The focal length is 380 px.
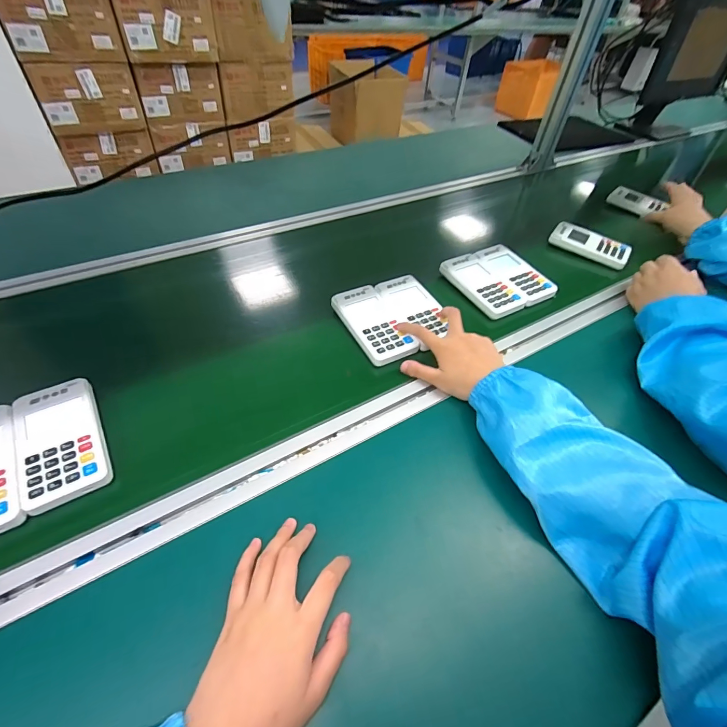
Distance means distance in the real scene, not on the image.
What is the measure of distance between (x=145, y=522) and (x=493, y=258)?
0.608 m

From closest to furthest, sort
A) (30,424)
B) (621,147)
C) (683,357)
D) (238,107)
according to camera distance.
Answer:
1. (30,424)
2. (683,357)
3. (621,147)
4. (238,107)

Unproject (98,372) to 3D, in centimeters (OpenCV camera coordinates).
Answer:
(-145.7, 5.0, 209.5)

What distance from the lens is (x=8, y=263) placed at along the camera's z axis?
0.920m

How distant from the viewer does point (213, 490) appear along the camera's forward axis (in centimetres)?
37.9

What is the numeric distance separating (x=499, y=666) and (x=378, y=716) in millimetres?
116

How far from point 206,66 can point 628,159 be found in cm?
149.8

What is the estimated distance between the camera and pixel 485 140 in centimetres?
122.5

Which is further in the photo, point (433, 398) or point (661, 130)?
point (661, 130)

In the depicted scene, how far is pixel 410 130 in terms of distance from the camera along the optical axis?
2.163m

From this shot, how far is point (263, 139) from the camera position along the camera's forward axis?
1.577m

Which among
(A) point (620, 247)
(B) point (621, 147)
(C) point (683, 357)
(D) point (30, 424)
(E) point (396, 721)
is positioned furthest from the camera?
(B) point (621, 147)

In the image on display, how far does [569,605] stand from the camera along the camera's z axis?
341 millimetres

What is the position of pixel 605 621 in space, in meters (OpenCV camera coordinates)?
(0.204, 0.218, 0.322)

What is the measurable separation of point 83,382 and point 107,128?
4.447ft

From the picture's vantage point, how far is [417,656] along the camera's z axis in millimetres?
363

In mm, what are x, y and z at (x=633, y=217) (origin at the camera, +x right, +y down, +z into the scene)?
(569, -307, 801)

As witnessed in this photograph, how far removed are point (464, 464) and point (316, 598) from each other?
0.724 ft

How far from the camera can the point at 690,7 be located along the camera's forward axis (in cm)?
96.8

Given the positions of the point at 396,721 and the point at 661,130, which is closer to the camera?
the point at 396,721

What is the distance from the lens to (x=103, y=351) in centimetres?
205.8

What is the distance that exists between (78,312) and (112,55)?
1.151 metres

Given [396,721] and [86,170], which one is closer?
[396,721]
